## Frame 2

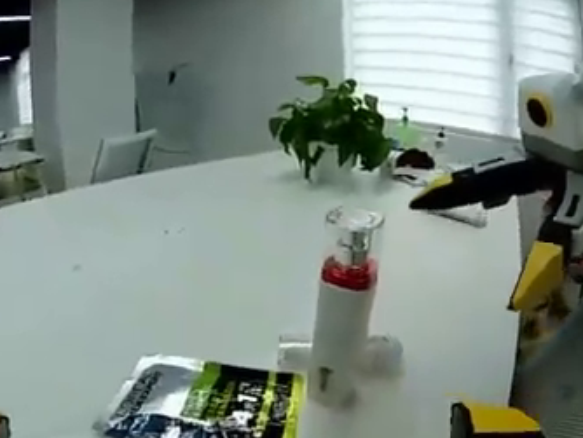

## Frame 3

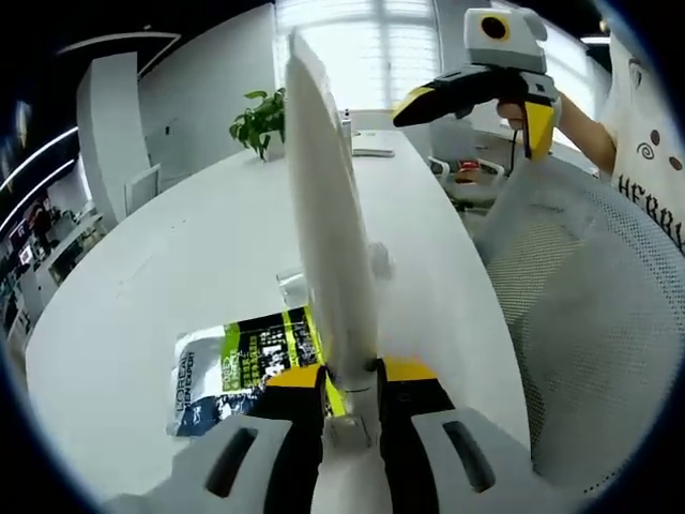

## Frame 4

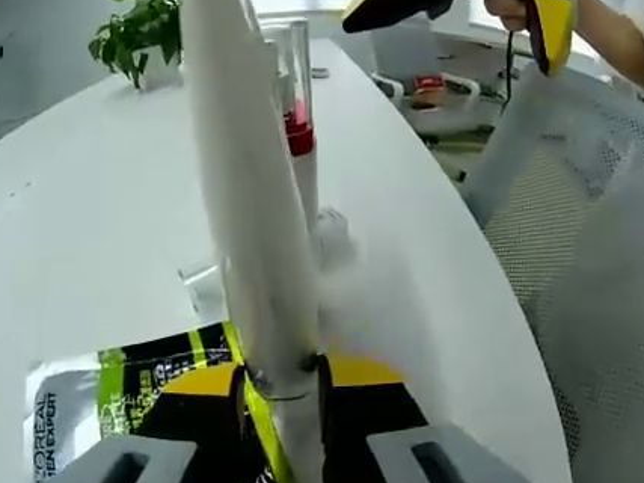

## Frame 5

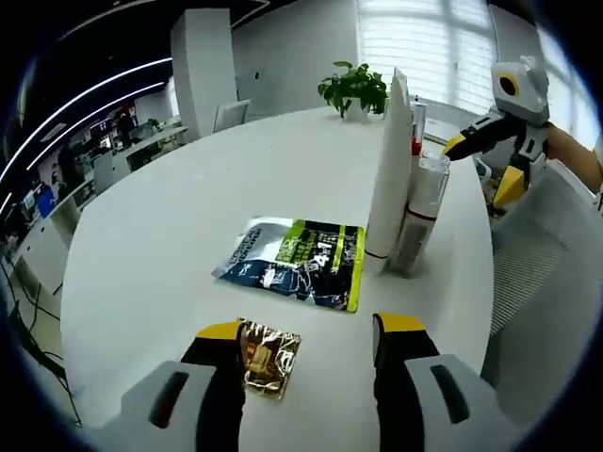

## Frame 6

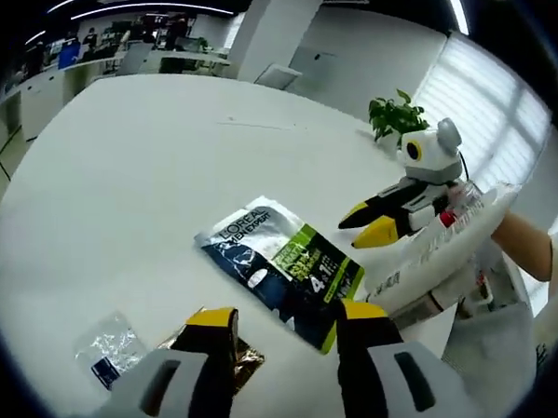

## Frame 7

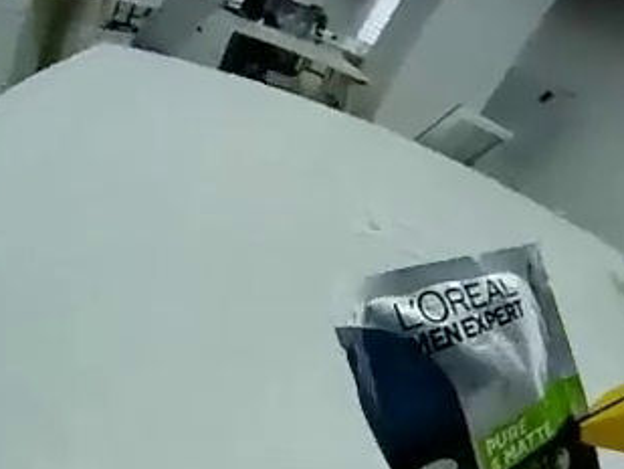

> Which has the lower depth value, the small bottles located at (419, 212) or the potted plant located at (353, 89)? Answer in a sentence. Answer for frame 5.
I'd say the small bottles.
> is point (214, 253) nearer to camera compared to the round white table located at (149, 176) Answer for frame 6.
Yes.
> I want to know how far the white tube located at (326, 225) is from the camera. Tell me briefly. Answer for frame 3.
Maybe 6.6 cm.
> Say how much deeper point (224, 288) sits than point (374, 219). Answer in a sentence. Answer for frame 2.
Point (224, 288) sits 22.1 cm further back.
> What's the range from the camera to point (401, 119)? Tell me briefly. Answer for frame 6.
Roughly 70.7 cm.
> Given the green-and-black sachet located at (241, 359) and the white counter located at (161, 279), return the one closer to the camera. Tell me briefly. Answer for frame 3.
The green-and-black sachet, it seems.
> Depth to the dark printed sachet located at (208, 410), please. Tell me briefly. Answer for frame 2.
About 27.0 cm from the camera.
